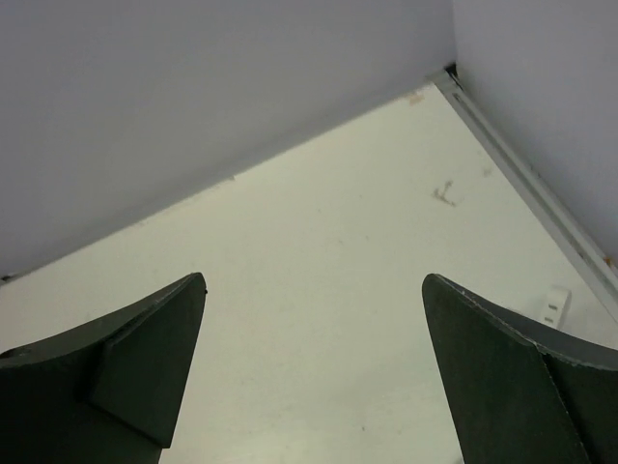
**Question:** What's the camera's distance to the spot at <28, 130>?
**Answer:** Close to 67.1 centimetres.

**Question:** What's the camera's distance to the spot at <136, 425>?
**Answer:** Close to 9.6 centimetres.

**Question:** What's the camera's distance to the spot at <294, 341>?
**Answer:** Close to 54.3 centimetres.

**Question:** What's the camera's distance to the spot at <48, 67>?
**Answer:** Close to 59.7 centimetres.

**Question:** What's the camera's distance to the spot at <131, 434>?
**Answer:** Close to 9.4 centimetres.

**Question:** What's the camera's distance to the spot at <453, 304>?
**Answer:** Close to 11.7 centimetres.

